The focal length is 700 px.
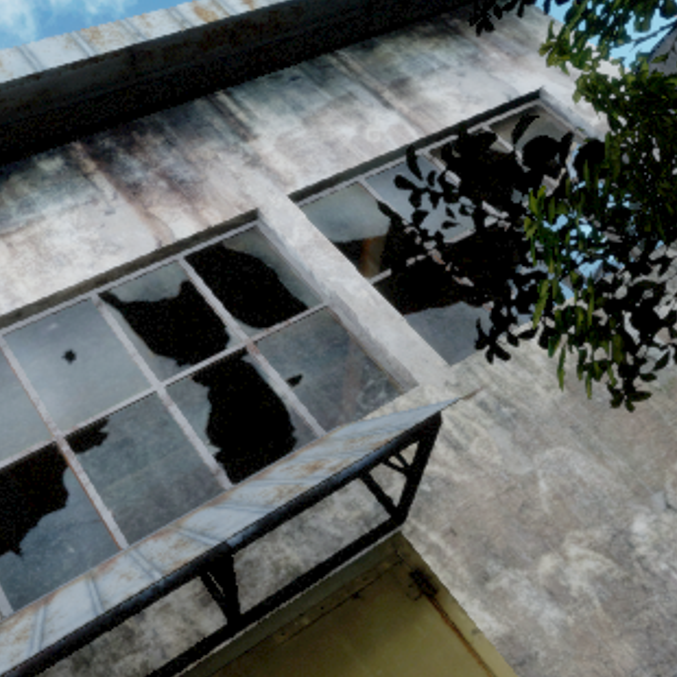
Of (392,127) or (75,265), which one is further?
(392,127)

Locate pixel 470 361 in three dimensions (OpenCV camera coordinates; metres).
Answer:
(1.19, 0.24, 6.34)

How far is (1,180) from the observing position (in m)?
7.39

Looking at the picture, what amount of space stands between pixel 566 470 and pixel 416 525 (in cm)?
139

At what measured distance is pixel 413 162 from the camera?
170 inches

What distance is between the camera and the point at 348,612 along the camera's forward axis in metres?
4.76

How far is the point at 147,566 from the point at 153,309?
717 centimetres

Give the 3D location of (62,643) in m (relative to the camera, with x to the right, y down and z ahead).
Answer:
(-1.32, 1.45, 3.14)

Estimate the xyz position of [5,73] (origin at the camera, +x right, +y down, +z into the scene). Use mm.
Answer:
(-3265, -2539, 7267)

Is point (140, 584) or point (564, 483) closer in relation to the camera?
point (140, 584)

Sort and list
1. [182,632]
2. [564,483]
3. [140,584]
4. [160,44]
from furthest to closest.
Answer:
[160,44]
[564,483]
[182,632]
[140,584]

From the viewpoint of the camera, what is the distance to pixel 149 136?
26.2ft

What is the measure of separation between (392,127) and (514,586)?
5438 mm

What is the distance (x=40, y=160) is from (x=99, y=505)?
4062 millimetres

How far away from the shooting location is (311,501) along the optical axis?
12.3 feet

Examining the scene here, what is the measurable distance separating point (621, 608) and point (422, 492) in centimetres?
169

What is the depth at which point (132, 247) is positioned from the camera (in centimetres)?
692

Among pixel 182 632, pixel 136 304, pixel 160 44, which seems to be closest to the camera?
pixel 182 632

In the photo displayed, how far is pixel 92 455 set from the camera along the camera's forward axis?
12.0 meters

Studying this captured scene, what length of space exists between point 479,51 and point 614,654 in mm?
7540

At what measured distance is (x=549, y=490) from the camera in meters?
5.55

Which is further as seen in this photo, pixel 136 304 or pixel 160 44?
pixel 136 304

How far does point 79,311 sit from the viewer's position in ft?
31.7
